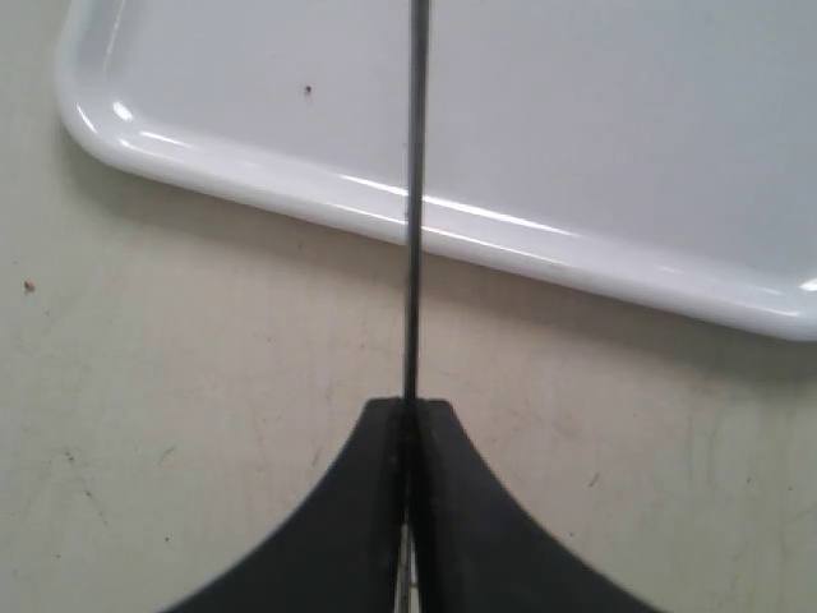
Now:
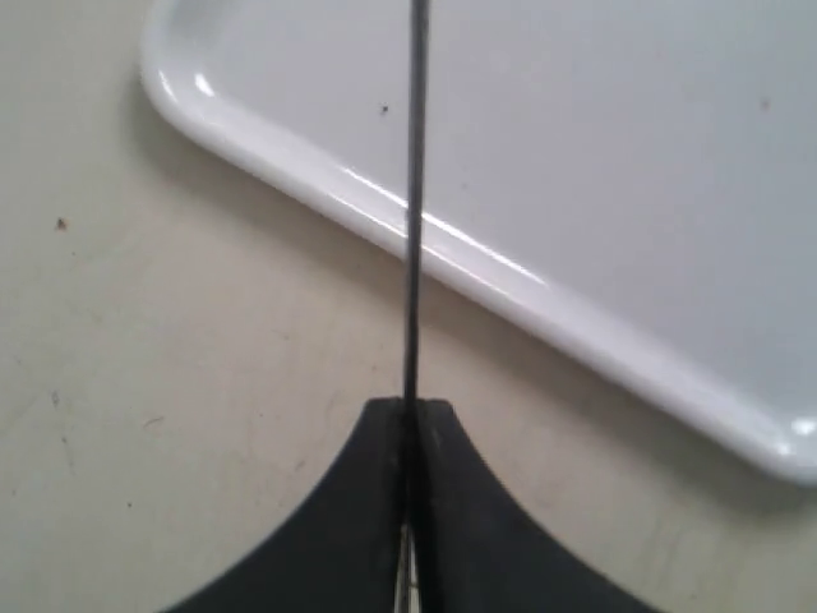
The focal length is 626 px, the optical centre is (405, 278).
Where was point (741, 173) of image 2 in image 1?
[683, 45]
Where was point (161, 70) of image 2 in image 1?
[79, 107]
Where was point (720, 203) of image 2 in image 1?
[670, 83]
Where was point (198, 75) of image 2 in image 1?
[116, 104]
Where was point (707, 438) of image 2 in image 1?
[718, 324]
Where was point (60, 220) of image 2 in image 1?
[26, 283]
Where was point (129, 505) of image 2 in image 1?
[166, 537]
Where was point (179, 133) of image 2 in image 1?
[113, 168]
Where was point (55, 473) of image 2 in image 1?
[88, 525]
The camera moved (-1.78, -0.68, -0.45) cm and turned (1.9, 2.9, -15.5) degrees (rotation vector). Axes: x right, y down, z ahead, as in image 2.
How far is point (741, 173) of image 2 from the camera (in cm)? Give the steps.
Same point in image 1: (683, 45)
Lens distortion: small
Corrected for the turn = (683, 45) rotated by (-1.9, -2.9, 15.5) degrees = (691, 149)
Shift in x = 691 − 741 = -50 px
Pixels from centre = 691 − 405 = 286 px
Depth = (focal length × move right − pixels from centre × move ahead) / shift = (626 × (-1.78) − 286 × (-0.45)) / (-50) = (-1114.28 − (-128.7)) / (-50) = -985.58 / (-50) = 19.7 cm
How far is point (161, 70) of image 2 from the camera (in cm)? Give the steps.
Same point in image 1: (79, 107)
Lens distortion: small
Corrected for the turn = (79, 107) rotated by (-1.9, -2.9, 15.5) degrees = (98, 39)
Shift in x = 98 − 161 = -63 px
Pixels from centre = 98 − 405 = -307 px
Depth = (focal length × move right − pixels from centre × move ahead) / shift = (626 × (-1.78) − (-307) × (-0.45)) / (-63) = (-1114.28 − 138.15) / (-63) = -1252.43 / (-63) = 19.9 cm
